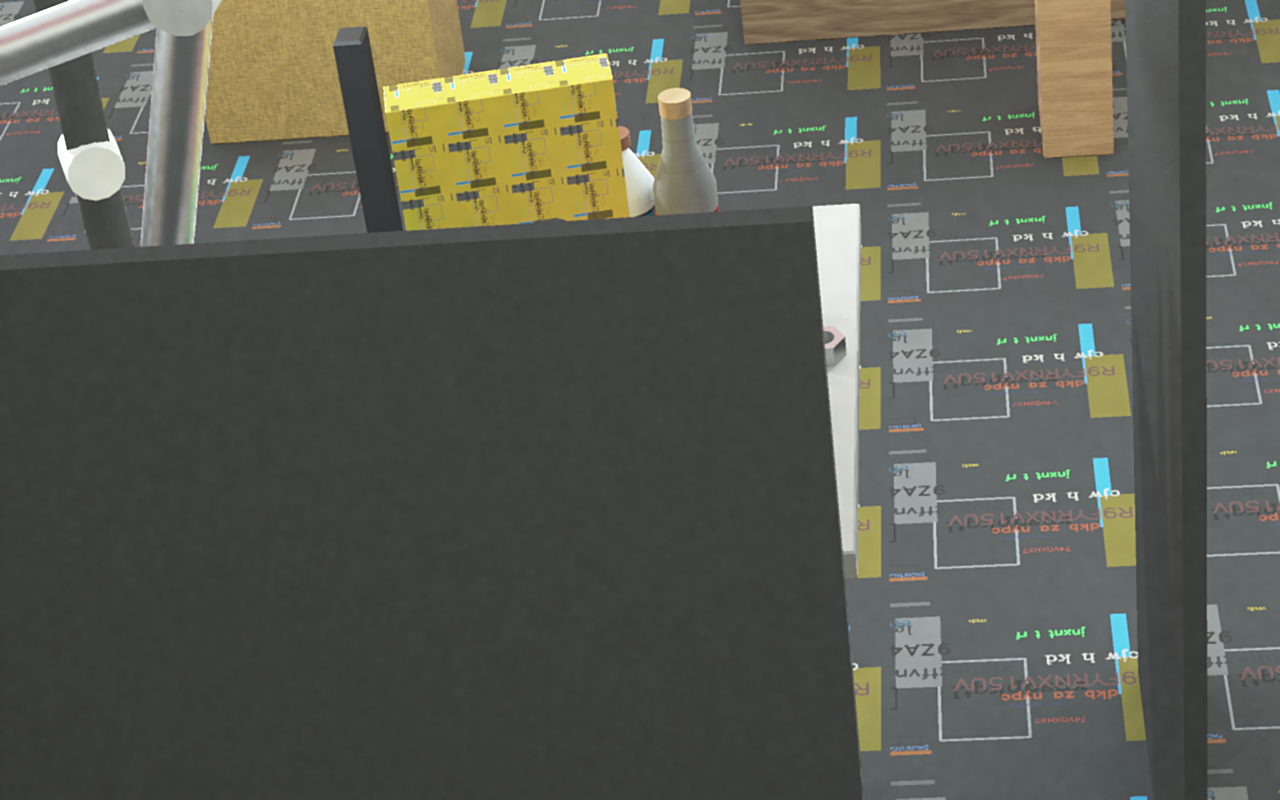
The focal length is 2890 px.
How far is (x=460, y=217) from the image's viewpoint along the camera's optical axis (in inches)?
103.31

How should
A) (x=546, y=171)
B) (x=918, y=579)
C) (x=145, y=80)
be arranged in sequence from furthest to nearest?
(x=145, y=80) > (x=918, y=579) > (x=546, y=171)

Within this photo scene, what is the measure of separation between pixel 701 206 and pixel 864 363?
117.8cm

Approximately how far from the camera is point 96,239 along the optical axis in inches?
109.36

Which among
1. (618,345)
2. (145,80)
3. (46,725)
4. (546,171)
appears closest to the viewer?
(618,345)

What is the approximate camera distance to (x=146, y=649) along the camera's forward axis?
2.088m

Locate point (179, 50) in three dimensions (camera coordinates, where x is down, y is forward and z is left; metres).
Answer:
(-0.286, 2.367, 0.377)

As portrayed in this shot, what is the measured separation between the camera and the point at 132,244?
2800 millimetres

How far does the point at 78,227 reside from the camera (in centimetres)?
440.7

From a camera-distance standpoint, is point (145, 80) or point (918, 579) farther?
point (145, 80)

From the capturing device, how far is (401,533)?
201.5 cm

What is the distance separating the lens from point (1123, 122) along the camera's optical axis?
432.6 cm

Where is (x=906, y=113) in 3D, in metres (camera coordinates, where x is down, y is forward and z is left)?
(-0.439, 4.426, -0.408)

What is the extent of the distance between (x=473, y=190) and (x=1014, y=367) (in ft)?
4.451

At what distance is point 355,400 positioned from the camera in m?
1.956

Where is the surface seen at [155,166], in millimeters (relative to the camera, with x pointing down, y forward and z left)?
(-197, 2436, 409)

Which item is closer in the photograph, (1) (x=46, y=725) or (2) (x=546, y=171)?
(1) (x=46, y=725)

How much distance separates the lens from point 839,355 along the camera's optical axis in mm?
2680

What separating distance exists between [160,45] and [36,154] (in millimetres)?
2330

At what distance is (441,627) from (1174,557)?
75.2cm

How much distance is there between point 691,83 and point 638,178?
1888 mm

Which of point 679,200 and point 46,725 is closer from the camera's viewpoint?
point 46,725

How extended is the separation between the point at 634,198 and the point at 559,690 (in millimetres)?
756
